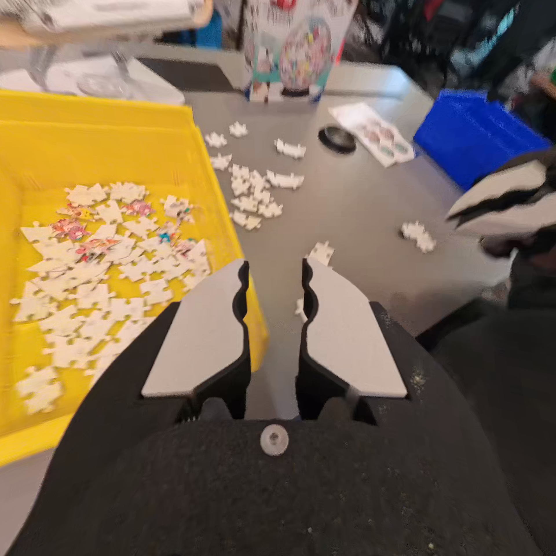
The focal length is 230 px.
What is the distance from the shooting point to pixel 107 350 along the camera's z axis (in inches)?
8.65

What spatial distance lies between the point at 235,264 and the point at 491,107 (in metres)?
0.86

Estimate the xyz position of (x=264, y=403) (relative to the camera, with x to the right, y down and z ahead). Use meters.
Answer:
(-0.014, 0.128, 0.238)

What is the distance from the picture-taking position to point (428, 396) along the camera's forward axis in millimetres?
61

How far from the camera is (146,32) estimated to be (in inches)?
11.88

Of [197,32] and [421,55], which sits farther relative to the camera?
[421,55]

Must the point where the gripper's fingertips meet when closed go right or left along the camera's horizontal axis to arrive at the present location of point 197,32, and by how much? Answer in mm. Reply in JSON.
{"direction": "left", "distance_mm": 557}

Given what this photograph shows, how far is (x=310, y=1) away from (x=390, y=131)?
32.1 centimetres

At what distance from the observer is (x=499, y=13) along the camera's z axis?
240.0cm

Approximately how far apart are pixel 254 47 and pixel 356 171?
28.8cm

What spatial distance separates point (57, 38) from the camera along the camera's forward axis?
0.785ft

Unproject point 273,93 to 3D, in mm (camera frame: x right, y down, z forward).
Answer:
(-9, -395, 498)

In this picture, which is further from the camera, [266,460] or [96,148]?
[96,148]

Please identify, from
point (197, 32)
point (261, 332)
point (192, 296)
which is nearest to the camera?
point (192, 296)

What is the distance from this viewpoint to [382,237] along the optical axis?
0.40 metres

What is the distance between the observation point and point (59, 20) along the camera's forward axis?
227 millimetres

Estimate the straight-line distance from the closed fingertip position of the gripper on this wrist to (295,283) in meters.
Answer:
0.17

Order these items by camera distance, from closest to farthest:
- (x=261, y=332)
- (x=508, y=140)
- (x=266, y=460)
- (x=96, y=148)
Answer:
(x=266, y=460)
(x=261, y=332)
(x=96, y=148)
(x=508, y=140)

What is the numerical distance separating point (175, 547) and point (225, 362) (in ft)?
0.12

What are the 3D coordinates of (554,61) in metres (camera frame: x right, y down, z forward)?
(1.627, -1.273, 1.370)

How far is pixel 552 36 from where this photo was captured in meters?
1.48

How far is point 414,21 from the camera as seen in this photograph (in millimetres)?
2254

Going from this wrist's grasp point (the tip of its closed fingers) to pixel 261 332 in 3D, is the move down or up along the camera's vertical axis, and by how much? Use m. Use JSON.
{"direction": "down", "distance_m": 0.050}

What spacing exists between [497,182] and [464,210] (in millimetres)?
40

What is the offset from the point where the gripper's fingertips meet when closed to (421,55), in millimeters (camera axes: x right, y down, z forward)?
(1716, -2659, 2651)

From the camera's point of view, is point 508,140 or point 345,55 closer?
point 508,140
